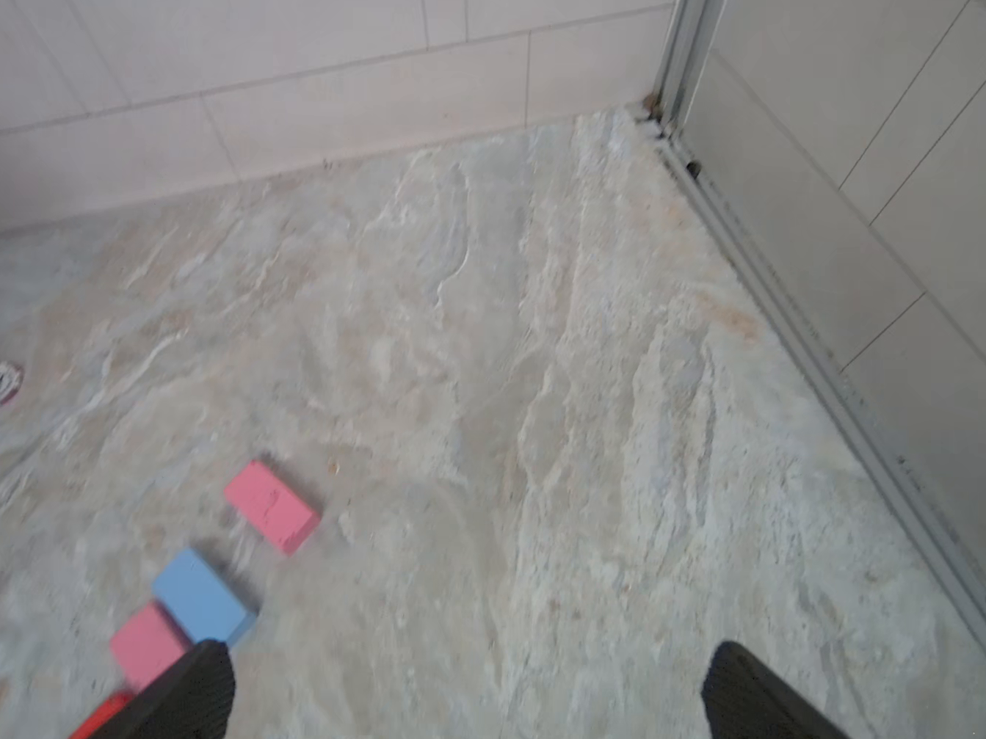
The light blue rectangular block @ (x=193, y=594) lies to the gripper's left.
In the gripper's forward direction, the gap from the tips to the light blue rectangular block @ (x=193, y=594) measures 0.144 m.
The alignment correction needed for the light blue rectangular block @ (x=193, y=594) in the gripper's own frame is 0.161 m to the left and 0.149 m down.
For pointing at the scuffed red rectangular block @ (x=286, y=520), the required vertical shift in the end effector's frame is down.
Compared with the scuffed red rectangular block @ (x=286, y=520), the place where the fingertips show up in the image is lower.
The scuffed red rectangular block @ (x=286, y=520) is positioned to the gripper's left.
